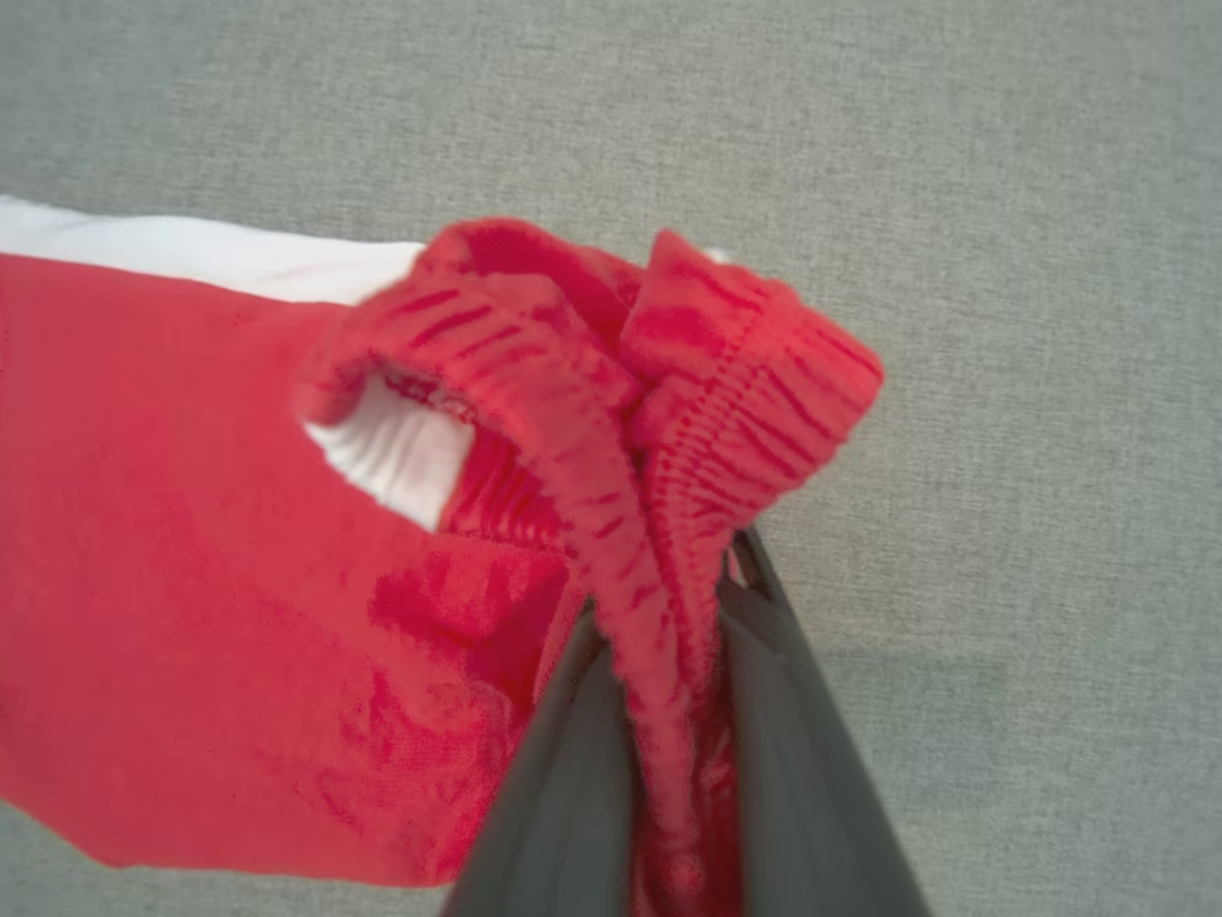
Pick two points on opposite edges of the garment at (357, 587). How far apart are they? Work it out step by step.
Physical span: about 17.3 cm
Edge pixels: (330, 875), (389, 246)
Span in pixels = sqrt((389 - 330)^2 + (875 - 246)^2) = 632 px
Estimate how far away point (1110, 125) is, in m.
0.187
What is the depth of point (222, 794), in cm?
16.2
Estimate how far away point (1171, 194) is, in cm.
18.6
